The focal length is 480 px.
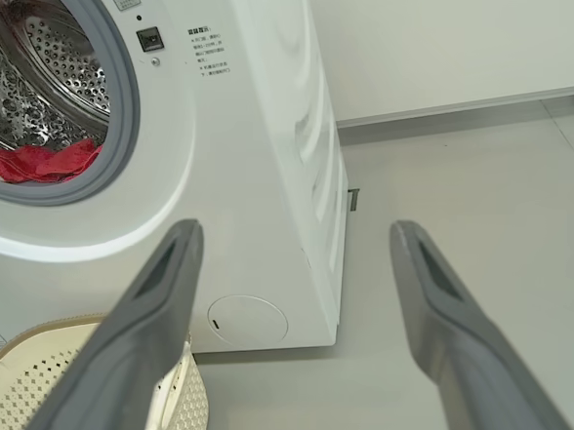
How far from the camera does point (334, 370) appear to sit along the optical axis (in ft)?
2.090

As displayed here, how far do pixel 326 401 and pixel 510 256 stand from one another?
357mm

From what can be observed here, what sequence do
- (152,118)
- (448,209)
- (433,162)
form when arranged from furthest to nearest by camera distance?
(433,162) → (448,209) → (152,118)

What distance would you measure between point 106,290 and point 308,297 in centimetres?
25.8

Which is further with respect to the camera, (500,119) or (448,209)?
(500,119)

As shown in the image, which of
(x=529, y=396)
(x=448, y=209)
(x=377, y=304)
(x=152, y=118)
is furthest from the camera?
(x=448, y=209)

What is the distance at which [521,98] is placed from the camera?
1.001m

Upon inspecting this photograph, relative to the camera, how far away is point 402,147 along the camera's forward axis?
107.8 centimetres

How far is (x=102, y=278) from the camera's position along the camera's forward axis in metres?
0.603

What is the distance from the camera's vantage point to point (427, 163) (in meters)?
1.000

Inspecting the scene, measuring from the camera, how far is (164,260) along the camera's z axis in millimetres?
95

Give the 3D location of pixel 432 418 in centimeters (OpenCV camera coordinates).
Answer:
(16.4, 23.0, 55.4)

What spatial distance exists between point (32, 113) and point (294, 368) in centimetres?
51.2

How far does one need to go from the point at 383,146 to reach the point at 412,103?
116 millimetres

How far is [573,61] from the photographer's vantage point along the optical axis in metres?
0.938

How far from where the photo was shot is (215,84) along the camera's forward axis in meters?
0.432

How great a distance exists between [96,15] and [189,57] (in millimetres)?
95

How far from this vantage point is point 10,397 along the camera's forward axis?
23.84 inches

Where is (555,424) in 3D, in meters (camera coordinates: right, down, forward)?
(0.036, 0.028, 0.065)

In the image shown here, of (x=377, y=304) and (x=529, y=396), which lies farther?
(x=377, y=304)

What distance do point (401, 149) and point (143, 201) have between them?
685 millimetres

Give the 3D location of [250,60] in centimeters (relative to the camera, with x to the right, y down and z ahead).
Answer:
(-3.2, -13.6, 41.9)
